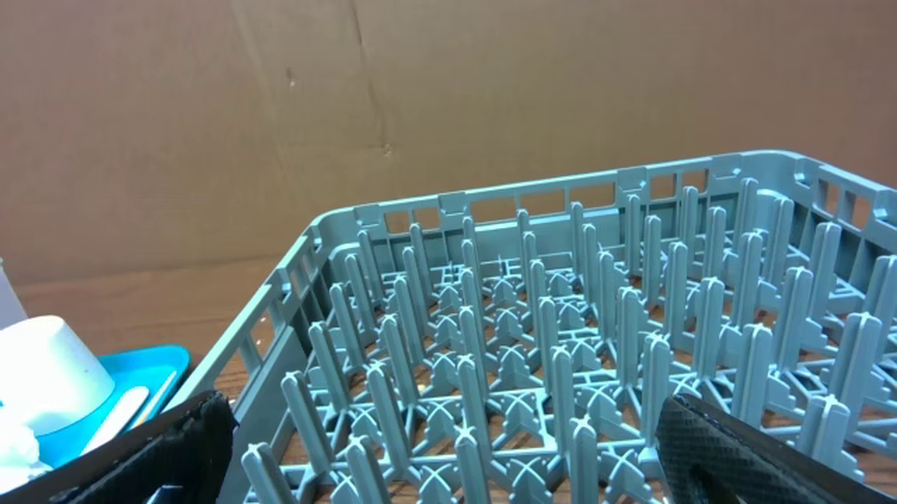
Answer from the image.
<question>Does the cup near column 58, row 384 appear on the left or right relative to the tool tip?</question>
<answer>left</answer>
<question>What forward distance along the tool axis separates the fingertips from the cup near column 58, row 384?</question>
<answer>approx. 22.8 cm</answer>
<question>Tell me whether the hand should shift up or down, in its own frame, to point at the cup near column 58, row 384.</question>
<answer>down</answer>
